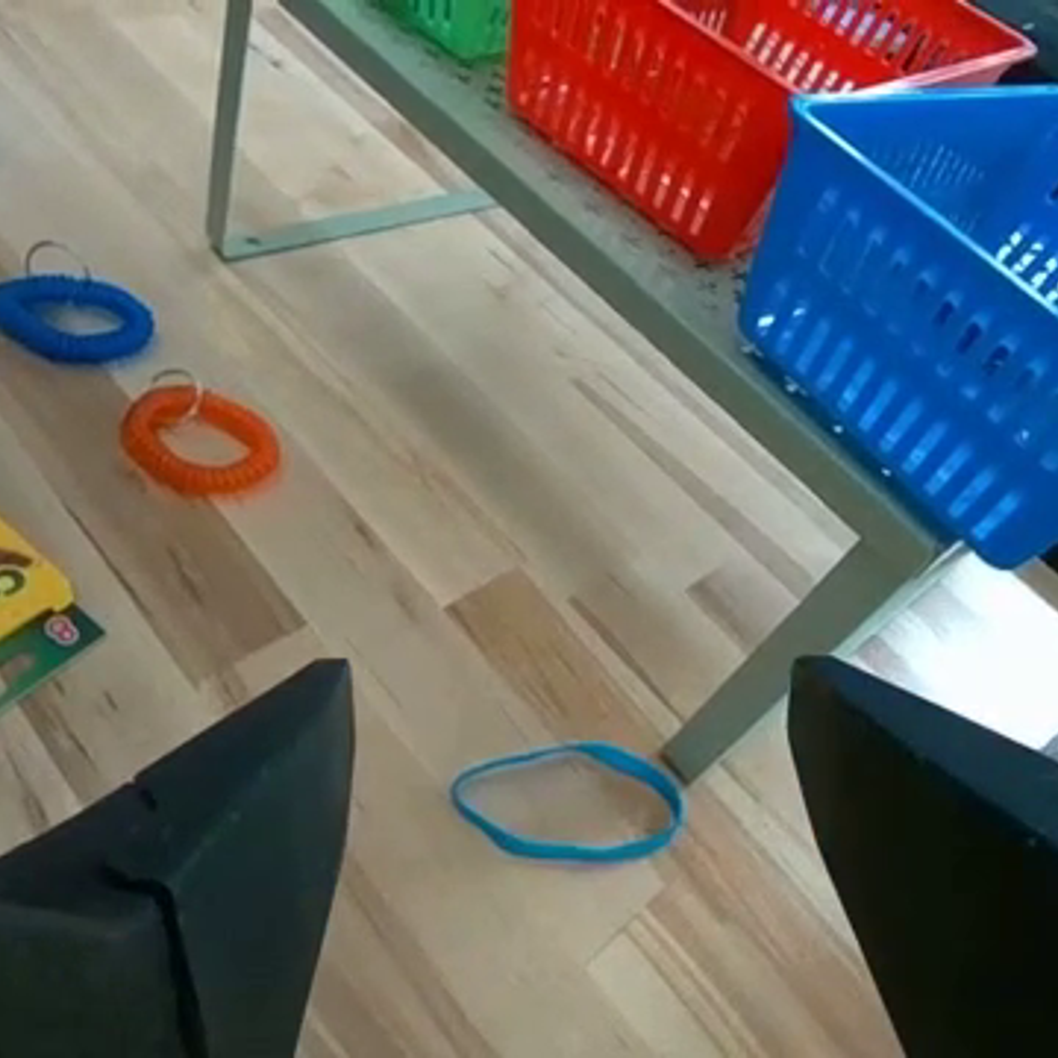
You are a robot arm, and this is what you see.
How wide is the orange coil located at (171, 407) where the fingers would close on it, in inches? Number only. 2.2
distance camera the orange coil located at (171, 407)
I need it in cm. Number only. 36.1
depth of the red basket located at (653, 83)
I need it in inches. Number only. 10.0
